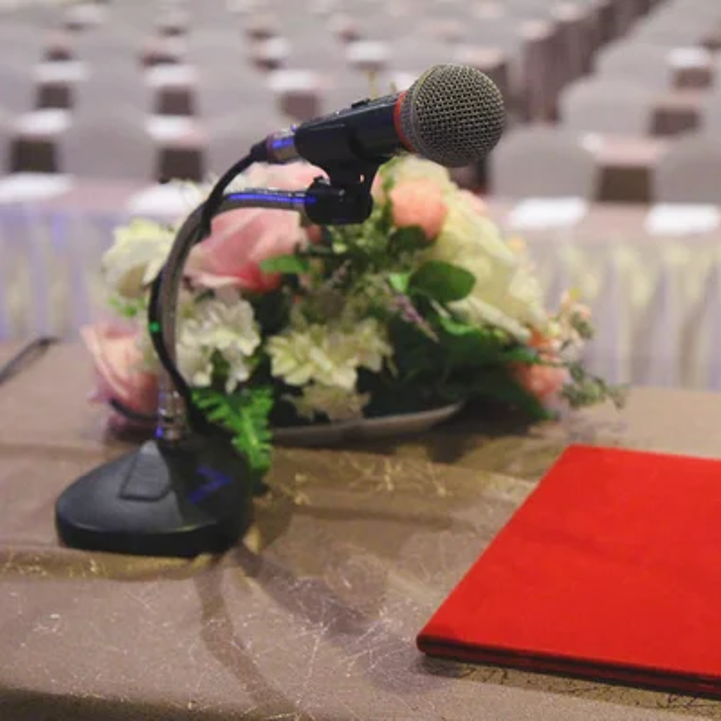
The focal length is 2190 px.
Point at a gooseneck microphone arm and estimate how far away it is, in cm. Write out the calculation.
Pixel: (195, 229)
Edge pixels: (159, 438), (372, 164)
Size in the image = √((372 - 159)² + (438 - 164)²) = 347 px
Real size ≈ 21.4 cm
Distance from the camera = focal length × real size / size in the image = 2190 × 21.4 / 347 = 135.1 cm
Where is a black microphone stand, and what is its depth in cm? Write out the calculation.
Pixel: (182, 456)
Edge pixels: (128, 550), (327, 168)
Size in the image = √((327 - 128)² + (550 - 168)²) = 431 px
Real size ≈ 27.5 cm
Distance from the camera = focal length × real size / size in the image = 2190 × 27.5 / 431 = 139.7 cm
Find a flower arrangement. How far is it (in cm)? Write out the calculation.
Pixel: (343, 316)
Edge pixels: (83, 330), (588, 312)
Size in the image = √((588 - 83)² + (330 - 312)²) = 505 px
Real size ≈ 35.3 cm
Distance from the camera = focal length × real size / size in the image = 2190 × 35.3 / 505 = 153.1 cm
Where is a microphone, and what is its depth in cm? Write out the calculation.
Pixel: (401, 125)
Edge pixels: (255, 154), (501, 105)
Size in the image = √((501 - 255)² + (154 - 105)²) = 251 px
Real size ≈ 13.8 cm
Distance from the camera = focal length × real size / size in the image = 2190 × 13.8 / 251 = 120.4 cm
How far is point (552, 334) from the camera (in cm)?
159.1
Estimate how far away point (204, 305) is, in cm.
149.3
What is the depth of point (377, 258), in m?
1.53
